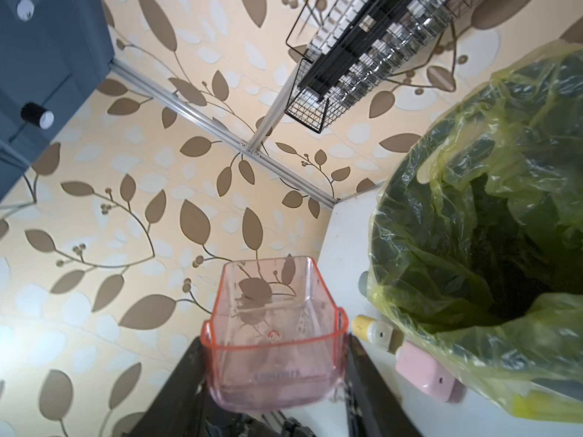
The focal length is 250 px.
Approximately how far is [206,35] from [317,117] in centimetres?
38.8

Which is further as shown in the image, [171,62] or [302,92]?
[171,62]

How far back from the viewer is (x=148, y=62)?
75.4cm

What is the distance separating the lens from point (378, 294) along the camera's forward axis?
232 millimetres

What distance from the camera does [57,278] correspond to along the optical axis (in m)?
0.677

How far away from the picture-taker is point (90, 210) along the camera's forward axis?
29.16 inches

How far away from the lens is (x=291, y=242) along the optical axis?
96.5cm

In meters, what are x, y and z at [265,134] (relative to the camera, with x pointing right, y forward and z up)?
(-0.091, 0.837, 0.270)

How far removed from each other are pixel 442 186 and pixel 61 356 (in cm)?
96.7

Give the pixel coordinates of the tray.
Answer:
[275,333]

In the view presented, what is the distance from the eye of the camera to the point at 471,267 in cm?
29.1

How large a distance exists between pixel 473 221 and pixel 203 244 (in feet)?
2.480

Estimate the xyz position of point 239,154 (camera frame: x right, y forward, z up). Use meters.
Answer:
(-0.207, 0.954, 0.239)

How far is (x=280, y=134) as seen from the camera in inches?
31.85

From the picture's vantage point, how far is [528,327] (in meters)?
0.145

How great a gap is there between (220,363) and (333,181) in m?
0.885

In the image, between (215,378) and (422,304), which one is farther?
(422,304)

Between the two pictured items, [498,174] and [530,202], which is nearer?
[498,174]
